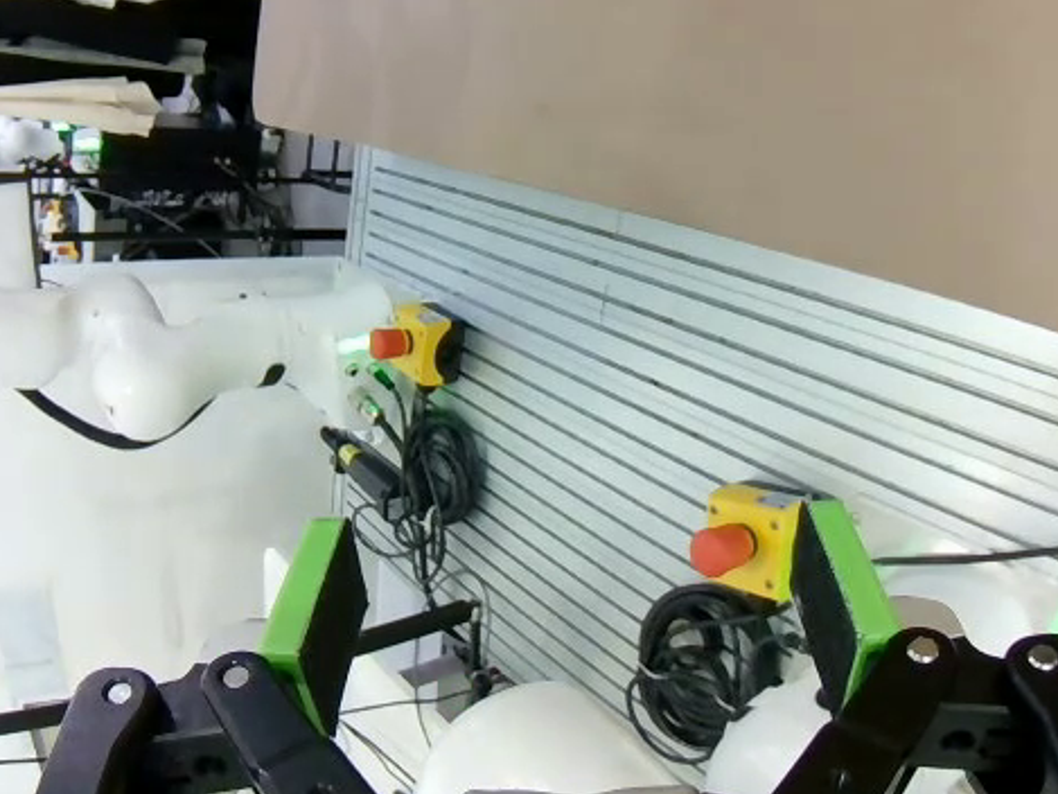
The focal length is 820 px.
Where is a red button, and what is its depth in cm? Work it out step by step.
Location: (723, 549)
Edges: (690, 555), (755, 546)
Size in the image = sqrt((755 - 690)^2 + (555 - 546)^2) = 66 px
True size ≈ 4.9 cm
Distance = focal length * true size / size in the image = 820 * 4.9 / 66 = 60.9 cm
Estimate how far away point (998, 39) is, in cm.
37.8
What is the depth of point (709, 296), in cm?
70.3
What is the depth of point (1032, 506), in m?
0.49
